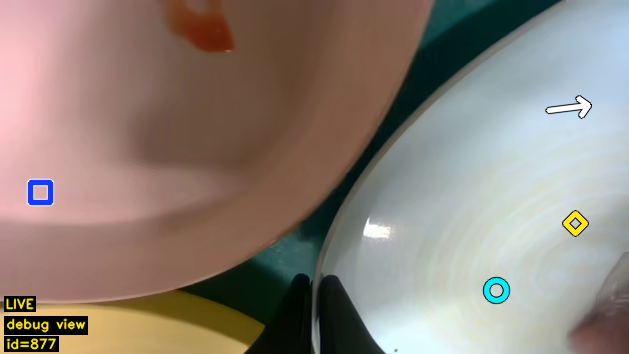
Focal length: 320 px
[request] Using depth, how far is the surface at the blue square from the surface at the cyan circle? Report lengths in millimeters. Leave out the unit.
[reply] 155
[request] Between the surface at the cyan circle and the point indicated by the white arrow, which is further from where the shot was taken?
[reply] surface at the cyan circle
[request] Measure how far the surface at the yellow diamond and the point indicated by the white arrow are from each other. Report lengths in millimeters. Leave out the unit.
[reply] 40
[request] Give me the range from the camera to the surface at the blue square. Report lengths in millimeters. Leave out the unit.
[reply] 95
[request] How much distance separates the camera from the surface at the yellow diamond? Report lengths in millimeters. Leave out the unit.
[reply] 104
